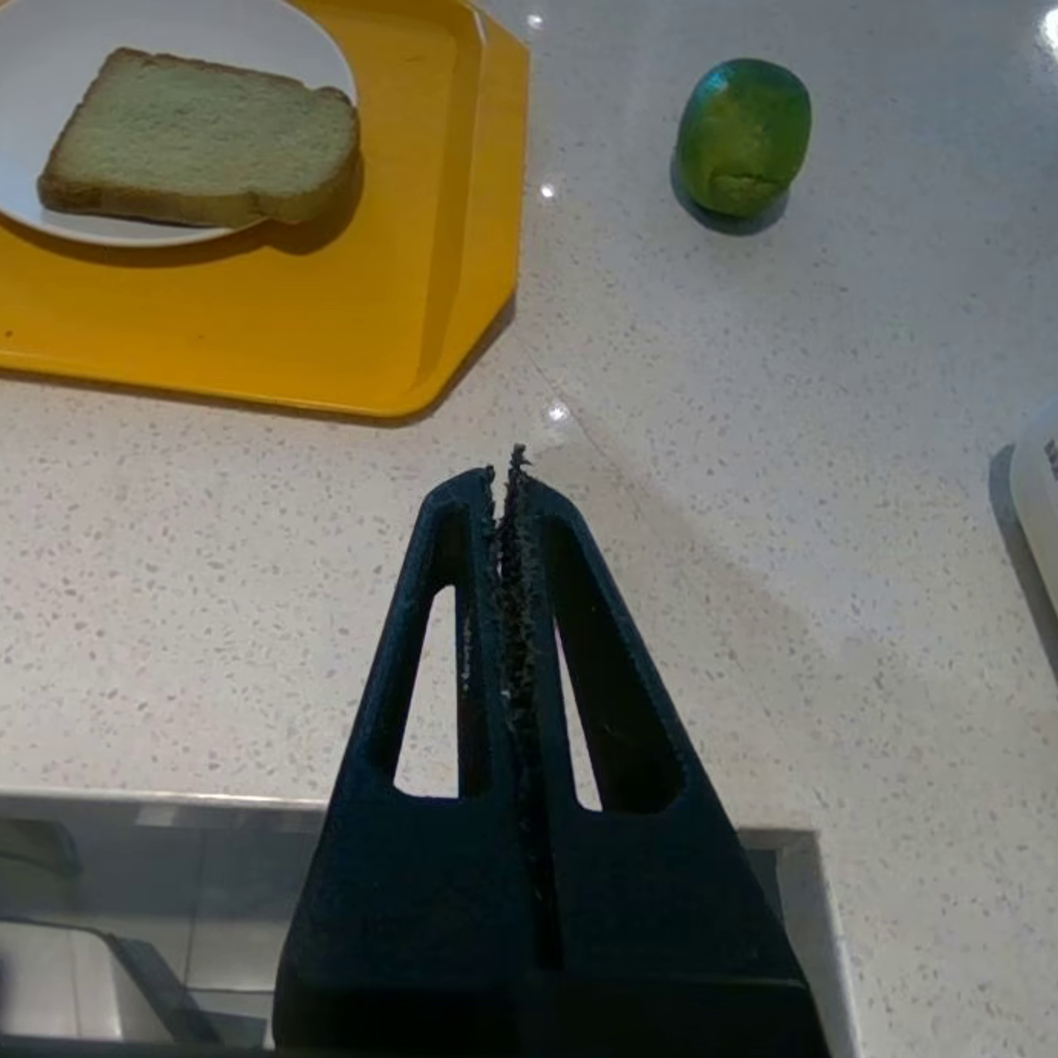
1. Is the breadth of the lime smaller than 3 cm? Reply YES or NO.
NO
2. What is the depth value of the lime? Answer in a sentence.
It's 46.1 cm away.
3. What's the distance to the bread from the camera position? Tell me briefly.
Looks like 45.2 cm.
4. Please give distance of the lime seen at column 745, row 117 from the bread seen at column 201, row 143. Tell me briefly.
About 25.4 cm apart.
